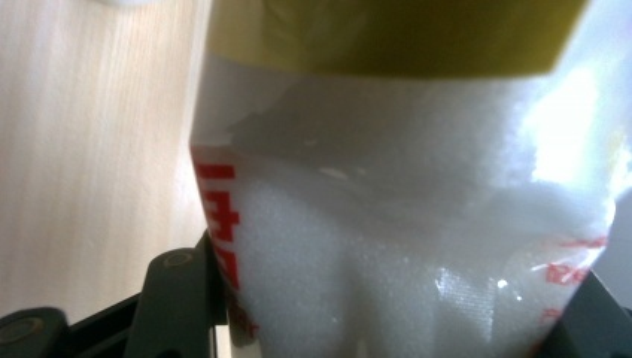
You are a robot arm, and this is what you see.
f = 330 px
[request] Note to self: check how much farther the spot at column 166, row 233 is from the camera than the spot at column 91, row 93. Use mm. No need to be exact. Leave out the unit.
[reply] 44
[request] please estimate depth for the spot at column 166, row 63
Use mm. No need to be exact. Leave out the unit.
[reply] 186
[request] From where this photo was taken, how far away is the spot at column 38, row 191? Use mm. No need to be exact. Leave out the unit.
[reply] 126
